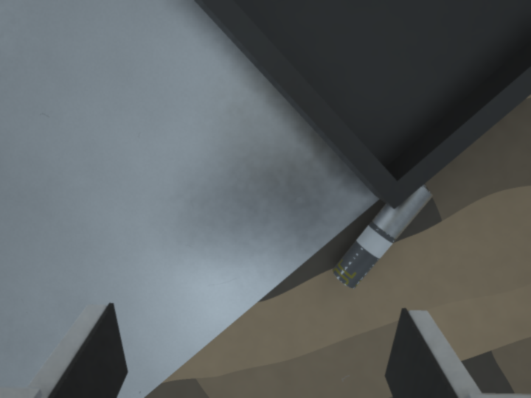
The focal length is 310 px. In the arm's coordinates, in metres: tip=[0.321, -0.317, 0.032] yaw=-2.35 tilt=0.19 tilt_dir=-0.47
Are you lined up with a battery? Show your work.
Battery: pixel (378, 238)
Where the gripper would land: (266, 264)
Offset right in the picture ≈ 0.040 m
Offset up in the picture ≈ 0.017 m
Picture right, in the arm's axes = (cos(yaw), sin(yaw)) = (cos(-2.35), sin(-2.35)) = (-0.703, -0.711)
Picture up, in the arm's axes = (-sin(yaw), cos(yaw)) = (0.711, -0.703)
Move = offset right × picture right + offset up × picture up = 0.040 × (-0.703, -0.711) + 0.017 × (0.711, -0.703) = (-0.016, -0.040) m
New position = tip + move = (0.321, -0.317) + (-0.016, -0.040) = (0.305, -0.357) m
Distance to move = √((-0.016)² + (-0.040)²) = 0.043 m
Lined up (within 0.02 m)? 0.043 ≥ 0.02, so no
